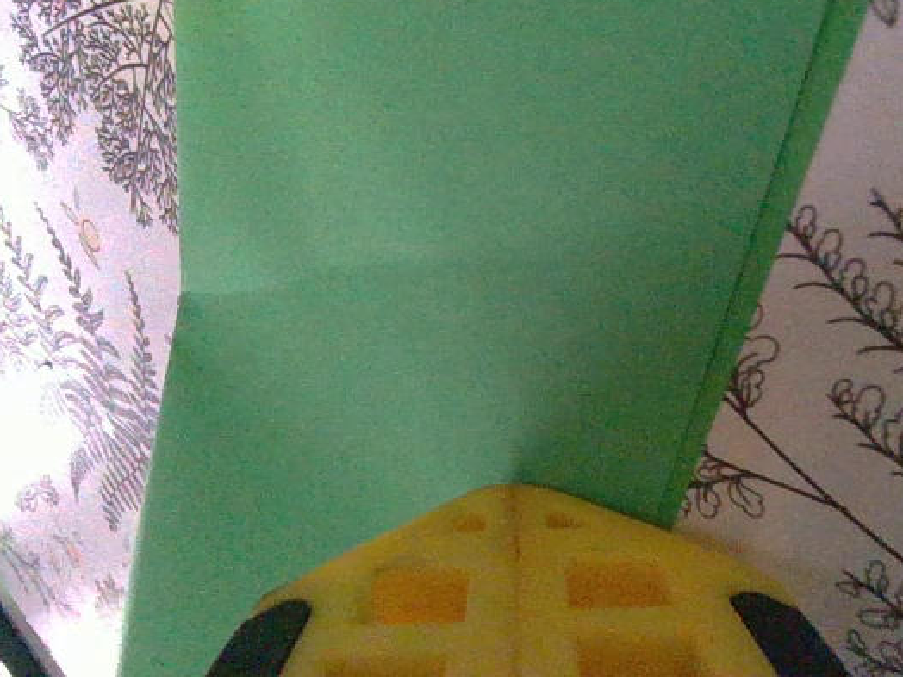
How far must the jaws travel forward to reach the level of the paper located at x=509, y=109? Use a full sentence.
The approach-axis offset between the TCP and the paper located at x=509, y=109 is 0.006 meters.

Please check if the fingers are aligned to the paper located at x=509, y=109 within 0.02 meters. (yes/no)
No

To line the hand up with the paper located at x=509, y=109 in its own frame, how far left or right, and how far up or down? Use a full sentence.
To center the paper located at x=509, y=109 on the tool axis, the gripper moves 0.002 meters left and 0.055 meters up.

